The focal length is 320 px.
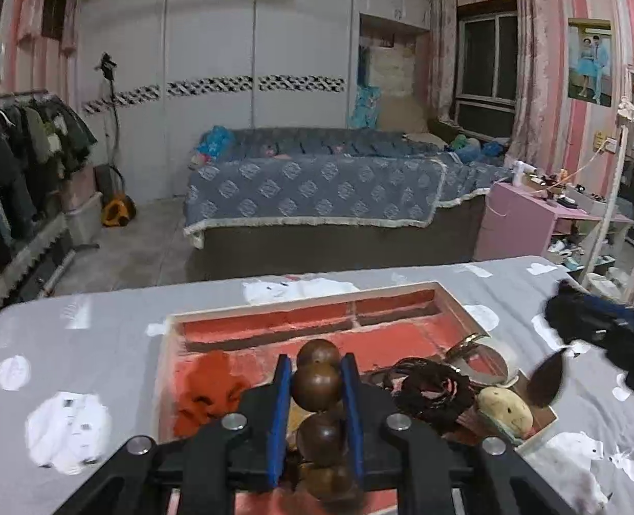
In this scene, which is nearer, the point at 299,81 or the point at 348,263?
the point at 348,263

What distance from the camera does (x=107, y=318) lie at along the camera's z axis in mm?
342

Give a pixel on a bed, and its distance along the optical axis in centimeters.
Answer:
(314, 190), 142.7 centimeters

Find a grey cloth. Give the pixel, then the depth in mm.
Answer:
(73, 354), 278 mm

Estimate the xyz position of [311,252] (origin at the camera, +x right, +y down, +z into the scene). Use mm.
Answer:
(-25, -26, 1556)

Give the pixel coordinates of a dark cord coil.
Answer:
(437, 392)

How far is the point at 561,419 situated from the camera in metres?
0.218

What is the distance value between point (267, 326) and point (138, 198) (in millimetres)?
3322

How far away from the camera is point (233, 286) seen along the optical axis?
423mm

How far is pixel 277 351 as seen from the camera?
0.318 metres

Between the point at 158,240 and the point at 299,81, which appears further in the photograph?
the point at 299,81

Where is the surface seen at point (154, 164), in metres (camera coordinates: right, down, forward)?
(-1.699, -1.001, 2.904)

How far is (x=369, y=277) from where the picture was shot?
457 millimetres

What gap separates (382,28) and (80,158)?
3.396 m

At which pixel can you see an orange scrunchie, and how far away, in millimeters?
(206, 395), 188 millimeters

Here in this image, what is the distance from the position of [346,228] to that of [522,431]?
138.7cm

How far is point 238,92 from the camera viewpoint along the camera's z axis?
2.841m

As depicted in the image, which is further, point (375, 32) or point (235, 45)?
point (375, 32)

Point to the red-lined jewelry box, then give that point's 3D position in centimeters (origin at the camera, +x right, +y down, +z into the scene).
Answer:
(293,326), at (-2.6, 7.8, 35.4)

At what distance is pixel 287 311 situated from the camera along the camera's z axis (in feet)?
1.155

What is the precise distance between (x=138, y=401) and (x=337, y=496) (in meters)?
0.226

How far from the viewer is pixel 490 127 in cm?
259.1
